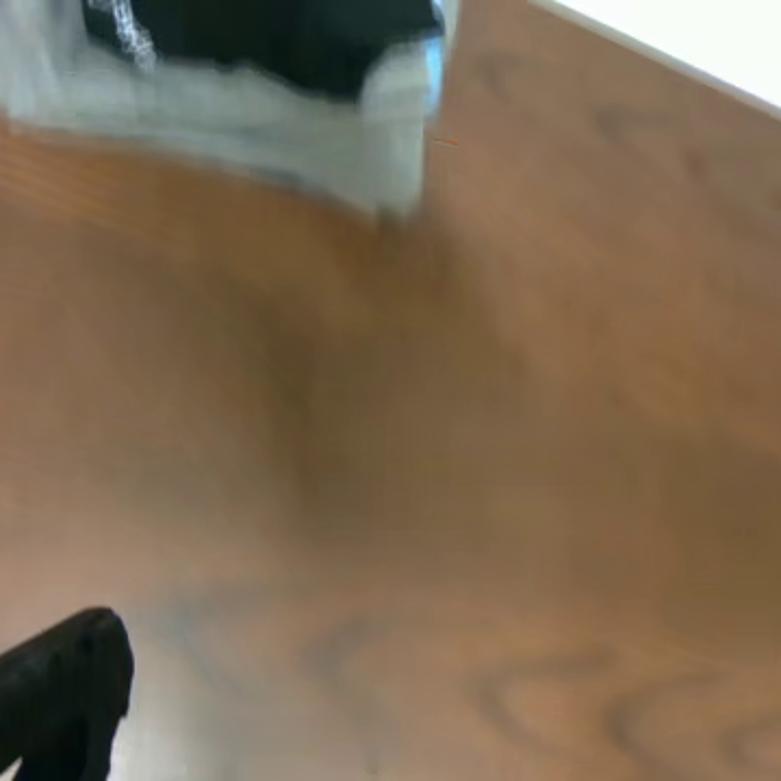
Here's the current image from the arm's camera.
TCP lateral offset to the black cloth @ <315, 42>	9 cm to the left
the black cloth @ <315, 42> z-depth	41 cm
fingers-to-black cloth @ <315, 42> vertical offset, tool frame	8 cm up
